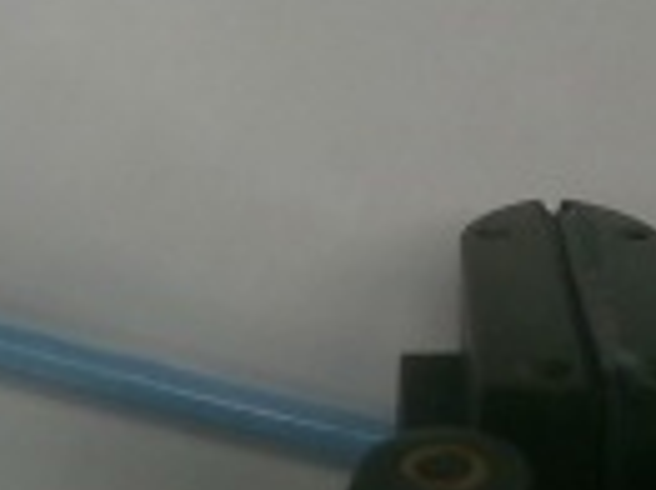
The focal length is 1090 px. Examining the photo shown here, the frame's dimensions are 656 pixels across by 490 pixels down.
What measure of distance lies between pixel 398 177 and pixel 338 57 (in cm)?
1.4

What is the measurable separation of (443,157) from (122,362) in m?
0.039

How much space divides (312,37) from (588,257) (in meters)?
0.043

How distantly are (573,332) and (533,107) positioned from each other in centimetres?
4.3

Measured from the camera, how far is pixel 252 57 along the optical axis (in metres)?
0.116

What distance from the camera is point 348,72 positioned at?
0.115 m

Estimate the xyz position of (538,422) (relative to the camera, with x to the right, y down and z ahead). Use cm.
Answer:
(1.4, 1.2, 7.0)

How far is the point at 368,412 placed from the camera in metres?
0.110

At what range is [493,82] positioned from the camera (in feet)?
0.373

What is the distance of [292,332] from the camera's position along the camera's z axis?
11.2 cm

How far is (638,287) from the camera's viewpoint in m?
0.082

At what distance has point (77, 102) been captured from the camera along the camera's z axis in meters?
0.117

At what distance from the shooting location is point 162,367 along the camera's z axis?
0.369 ft

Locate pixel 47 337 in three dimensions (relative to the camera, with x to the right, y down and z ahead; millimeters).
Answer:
(-28, 9, 114)

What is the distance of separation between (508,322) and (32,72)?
0.064 metres

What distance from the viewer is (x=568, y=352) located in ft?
0.241

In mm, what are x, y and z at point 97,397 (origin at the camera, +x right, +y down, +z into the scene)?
(-23, 15, 113)
